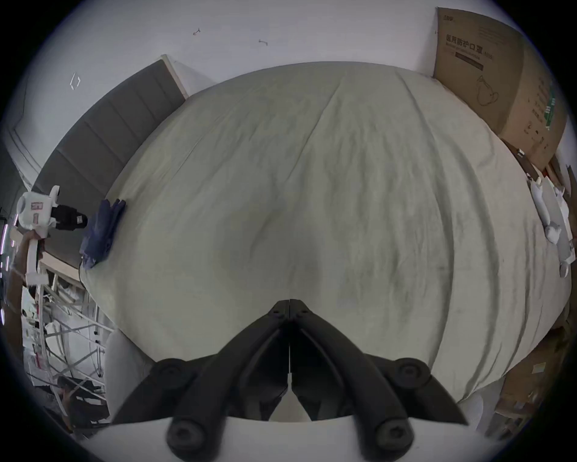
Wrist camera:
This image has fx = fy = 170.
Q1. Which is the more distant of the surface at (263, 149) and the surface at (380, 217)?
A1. the surface at (263, 149)

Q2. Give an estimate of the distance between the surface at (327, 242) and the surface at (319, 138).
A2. 183 mm

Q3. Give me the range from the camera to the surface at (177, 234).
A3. 231 mm

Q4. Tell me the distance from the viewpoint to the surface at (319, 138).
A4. 257 mm

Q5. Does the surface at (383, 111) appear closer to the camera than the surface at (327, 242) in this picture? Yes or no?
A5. no

